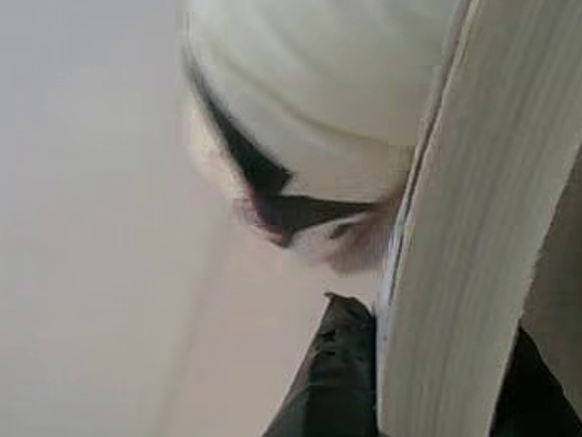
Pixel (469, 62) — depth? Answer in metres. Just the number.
0.062
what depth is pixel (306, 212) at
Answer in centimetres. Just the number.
29.3
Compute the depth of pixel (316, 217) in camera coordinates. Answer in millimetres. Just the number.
297
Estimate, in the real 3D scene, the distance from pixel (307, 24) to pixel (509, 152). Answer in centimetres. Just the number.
17.7
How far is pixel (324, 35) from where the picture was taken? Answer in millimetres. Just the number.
228
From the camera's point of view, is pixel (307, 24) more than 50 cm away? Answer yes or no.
no
